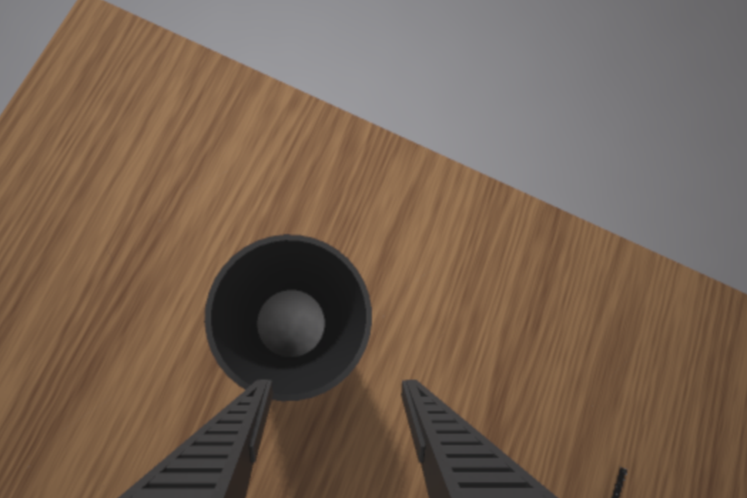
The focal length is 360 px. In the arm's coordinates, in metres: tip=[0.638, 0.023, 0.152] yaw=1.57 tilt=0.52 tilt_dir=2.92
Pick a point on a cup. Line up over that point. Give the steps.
Cup: at (288, 316)
Where the gripper would land: (318, 366)
Gap right in the picture: about -0.019 m
Gap up in the picture: about 0.033 m
Picture right, in the arm's axes = (cos(yaw), sin(yaw)) = (cos(1.57), sin(1.57)) = (0.001, 1.000)
Picture up, in the arm's axes = (-sin(yaw), cos(yaw)) = (-1.000, 0.001)
Move = gap right * picture right + gap up * picture up = -0.019 * (0.001, 1.000) + 0.033 * (-1.000, 0.001) = (-0.033, -0.019) m
Target = tip + move = (0.638, 0.023) + (-0.033, -0.019) = (0.605, 0.004) m
Distance to move = sqrt((-0.033)^2 + (-0.019)^2) = 0.038 m
Lined up to begin with (within 0.02 m)? 0.038 >= 0.02, so no
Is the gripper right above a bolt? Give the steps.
Bolt: at (616, 495)
Where the gripper would land: (318, 366)
Gap right in the picture: about 0.237 m
Gap up in the picture: about -0.107 m
Picture right, in the arm's axes = (cos(yaw), sin(yaw)) = (cos(1.57), sin(1.57)) = (0.001, 1.000)
Picture up, in the arm's axes = (-sin(yaw), cos(yaw)) = (-1.000, 0.001)
Move = gap right * picture right + gap up * picture up = 0.237 * (0.001, 1.000) + (-0.107) * (-1.000, 0.001) = (0.107, 0.237) m
Target = tip + move = (0.638, 0.023) + (0.107, 0.237) = (0.745, 0.260) m
Distance to move = sqrt(0.107^2 + 0.237^2) = 0.260 m
Lined up (within 0.02 m)? 0.260 >= 0.02, so no
